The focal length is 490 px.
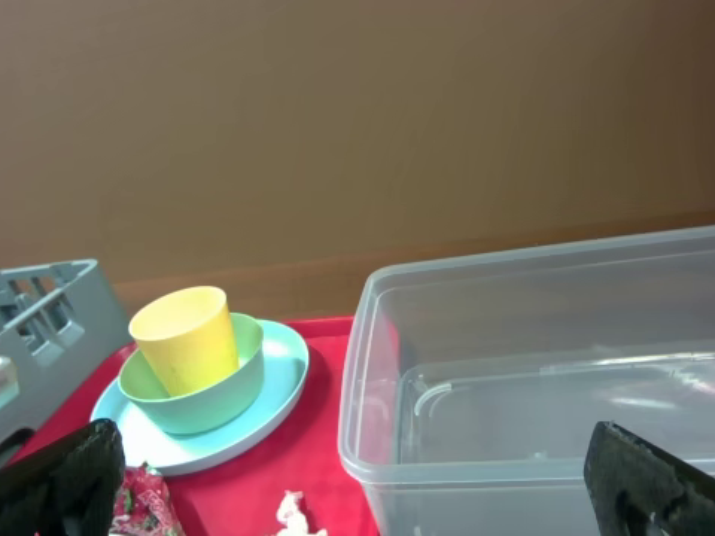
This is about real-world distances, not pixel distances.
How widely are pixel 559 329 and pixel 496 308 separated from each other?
0.162 feet

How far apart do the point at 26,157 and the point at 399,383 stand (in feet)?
1.957

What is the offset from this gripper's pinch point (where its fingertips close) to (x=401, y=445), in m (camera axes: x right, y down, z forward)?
(0.030, 0.085, 0.229)

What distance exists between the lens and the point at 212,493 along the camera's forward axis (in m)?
0.321

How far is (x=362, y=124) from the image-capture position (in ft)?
1.855

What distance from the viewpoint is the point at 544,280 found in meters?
0.335

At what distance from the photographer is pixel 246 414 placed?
0.378m

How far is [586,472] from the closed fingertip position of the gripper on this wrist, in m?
0.047

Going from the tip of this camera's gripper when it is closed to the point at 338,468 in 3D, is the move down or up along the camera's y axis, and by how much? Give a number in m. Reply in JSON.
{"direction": "down", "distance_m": 0.099}

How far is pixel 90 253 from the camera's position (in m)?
0.697

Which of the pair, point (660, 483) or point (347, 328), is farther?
point (347, 328)

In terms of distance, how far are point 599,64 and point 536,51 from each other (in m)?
0.067

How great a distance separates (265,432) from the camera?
0.347 m

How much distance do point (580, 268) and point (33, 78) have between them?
652mm

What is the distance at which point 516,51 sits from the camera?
51.1 centimetres

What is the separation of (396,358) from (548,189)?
1.084 feet

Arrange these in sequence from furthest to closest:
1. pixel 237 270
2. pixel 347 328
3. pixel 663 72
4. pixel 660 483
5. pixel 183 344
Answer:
pixel 237 270, pixel 663 72, pixel 347 328, pixel 183 344, pixel 660 483

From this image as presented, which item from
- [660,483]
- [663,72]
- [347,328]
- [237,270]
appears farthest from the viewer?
[237,270]

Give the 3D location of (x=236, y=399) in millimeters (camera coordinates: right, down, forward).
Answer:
(-92, 100, 365)

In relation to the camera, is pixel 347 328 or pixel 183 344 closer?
pixel 183 344

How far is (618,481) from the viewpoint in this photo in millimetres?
84

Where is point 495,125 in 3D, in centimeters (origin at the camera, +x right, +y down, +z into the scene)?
(15.7, -16.2, 54.8)

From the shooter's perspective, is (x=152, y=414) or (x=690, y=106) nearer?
(x=152, y=414)

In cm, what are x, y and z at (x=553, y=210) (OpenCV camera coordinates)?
(23.7, -6.9, 58.5)

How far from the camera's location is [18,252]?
0.712 meters

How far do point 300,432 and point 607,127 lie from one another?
1.505 feet

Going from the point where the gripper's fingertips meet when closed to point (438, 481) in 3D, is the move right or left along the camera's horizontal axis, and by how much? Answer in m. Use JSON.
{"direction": "right", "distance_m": 0.033}
